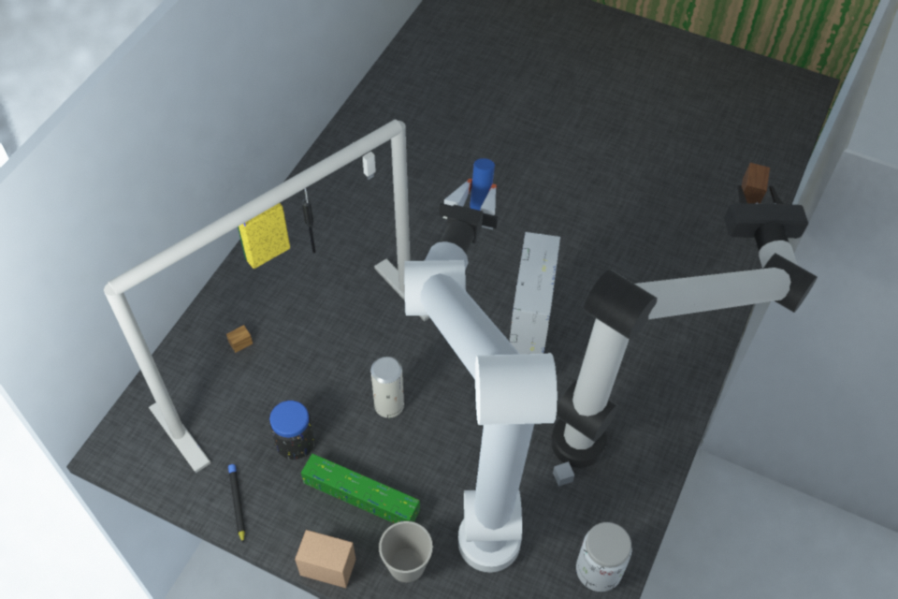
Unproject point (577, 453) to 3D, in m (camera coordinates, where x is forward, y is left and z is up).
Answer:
(1.771, -0.223, -0.266)

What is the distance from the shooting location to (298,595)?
242.0 cm

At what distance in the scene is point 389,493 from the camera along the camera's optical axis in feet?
5.628

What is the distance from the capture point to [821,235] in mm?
1877

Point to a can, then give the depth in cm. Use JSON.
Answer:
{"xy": [387, 387], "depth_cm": 174.8}

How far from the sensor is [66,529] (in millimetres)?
2507

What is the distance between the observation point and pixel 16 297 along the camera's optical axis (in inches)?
58.53

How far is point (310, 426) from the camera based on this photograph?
1746 mm

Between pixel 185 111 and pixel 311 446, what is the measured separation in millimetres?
612

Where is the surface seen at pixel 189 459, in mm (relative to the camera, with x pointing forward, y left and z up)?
(1783, 452, -278)

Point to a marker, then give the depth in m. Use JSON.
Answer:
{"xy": [237, 501], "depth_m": 1.740}

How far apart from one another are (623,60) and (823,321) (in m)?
0.763

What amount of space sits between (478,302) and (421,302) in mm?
553

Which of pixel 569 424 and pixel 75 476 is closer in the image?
pixel 569 424

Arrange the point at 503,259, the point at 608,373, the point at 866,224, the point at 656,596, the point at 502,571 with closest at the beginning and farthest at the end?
the point at 608,373, the point at 502,571, the point at 866,224, the point at 503,259, the point at 656,596

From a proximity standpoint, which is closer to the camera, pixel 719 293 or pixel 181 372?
pixel 719 293

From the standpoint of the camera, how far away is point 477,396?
1.178m

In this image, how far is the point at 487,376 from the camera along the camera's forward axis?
3.729 feet

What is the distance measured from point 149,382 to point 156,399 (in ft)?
0.185
